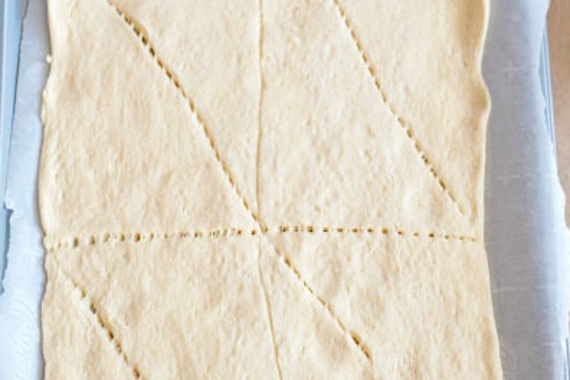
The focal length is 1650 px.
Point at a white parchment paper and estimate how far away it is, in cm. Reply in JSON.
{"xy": [508, 241], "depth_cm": 78.9}
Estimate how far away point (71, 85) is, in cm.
81.8
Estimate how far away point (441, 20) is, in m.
0.82
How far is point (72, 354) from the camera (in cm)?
77.3
